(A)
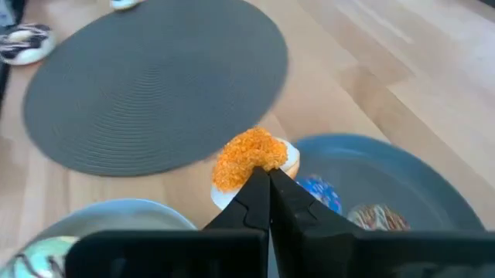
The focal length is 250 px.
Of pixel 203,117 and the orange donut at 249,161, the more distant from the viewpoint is pixel 203,117.
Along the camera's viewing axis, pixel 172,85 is 33.3 cm out.
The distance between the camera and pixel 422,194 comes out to 22.1 cm.
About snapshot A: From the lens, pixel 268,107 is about 29.8 cm away.
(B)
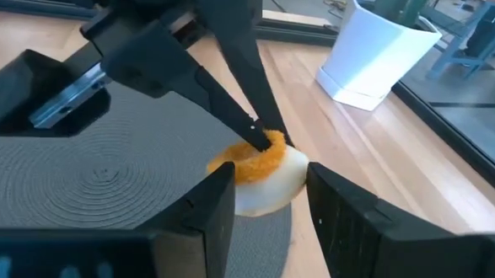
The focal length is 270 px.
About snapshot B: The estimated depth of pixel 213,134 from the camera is 33.0 cm.
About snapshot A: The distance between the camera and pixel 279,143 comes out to 11.5 cm.
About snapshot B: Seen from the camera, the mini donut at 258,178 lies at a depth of 11.0 cm.
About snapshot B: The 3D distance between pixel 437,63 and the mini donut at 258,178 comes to 367.7 cm.
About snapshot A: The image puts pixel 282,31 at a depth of 38.3 cm.
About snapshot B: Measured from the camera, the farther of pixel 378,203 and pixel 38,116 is pixel 38,116.
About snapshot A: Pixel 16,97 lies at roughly 34.8 cm from the camera.
